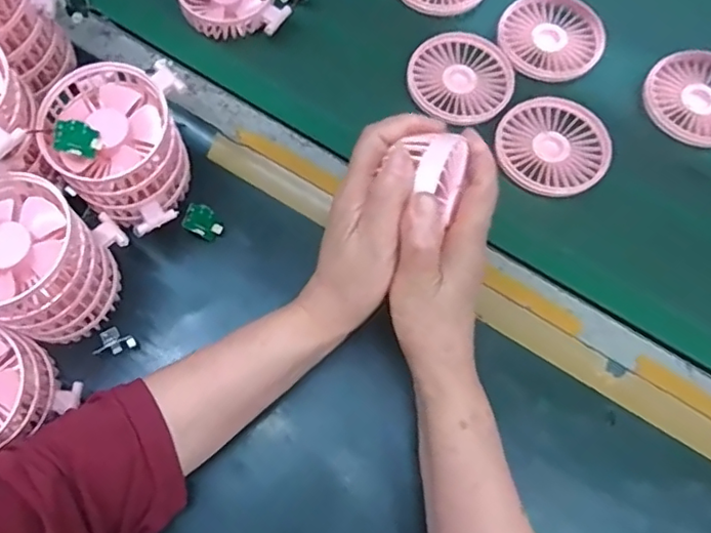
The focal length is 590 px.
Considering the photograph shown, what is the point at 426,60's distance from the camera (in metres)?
0.54

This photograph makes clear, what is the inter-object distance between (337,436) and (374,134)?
211 millimetres

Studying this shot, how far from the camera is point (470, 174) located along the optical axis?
0.39 m

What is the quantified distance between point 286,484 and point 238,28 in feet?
1.30

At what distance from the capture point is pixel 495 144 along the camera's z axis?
0.52m

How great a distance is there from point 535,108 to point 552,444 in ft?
0.91

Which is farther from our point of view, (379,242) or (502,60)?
(502,60)

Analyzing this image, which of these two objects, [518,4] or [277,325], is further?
[518,4]

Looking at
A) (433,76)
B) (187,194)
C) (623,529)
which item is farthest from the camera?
(433,76)

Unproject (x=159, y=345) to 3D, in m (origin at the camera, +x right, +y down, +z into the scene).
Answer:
(-0.159, 0.063, 0.451)

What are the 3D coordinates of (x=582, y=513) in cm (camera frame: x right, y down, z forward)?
(15.0, 17.0, 43.7)

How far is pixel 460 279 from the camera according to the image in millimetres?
372

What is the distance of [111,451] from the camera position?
1.097ft

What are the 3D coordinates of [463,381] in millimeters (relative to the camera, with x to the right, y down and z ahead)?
(60, 68, 364)

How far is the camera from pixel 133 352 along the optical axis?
44.2 cm

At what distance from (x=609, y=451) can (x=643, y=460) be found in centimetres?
2.2

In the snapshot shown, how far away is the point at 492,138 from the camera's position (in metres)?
0.53

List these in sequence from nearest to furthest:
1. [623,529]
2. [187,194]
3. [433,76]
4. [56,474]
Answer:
[56,474]
[623,529]
[187,194]
[433,76]

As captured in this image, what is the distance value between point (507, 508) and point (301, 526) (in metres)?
0.14

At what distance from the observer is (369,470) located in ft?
1.35

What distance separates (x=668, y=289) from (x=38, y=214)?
49.8cm

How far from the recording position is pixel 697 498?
44.2 centimetres

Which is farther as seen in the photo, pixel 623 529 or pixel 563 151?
pixel 563 151
